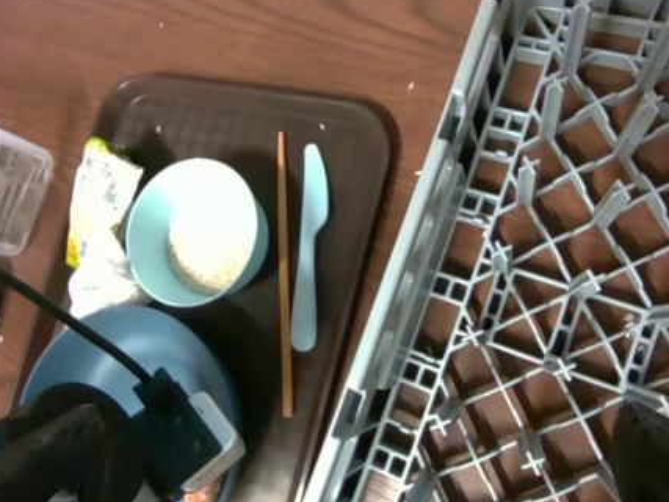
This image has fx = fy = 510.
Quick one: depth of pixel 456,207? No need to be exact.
About 38 cm
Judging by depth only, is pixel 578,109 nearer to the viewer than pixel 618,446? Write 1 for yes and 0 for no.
0
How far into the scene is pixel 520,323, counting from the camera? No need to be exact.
About 35 cm
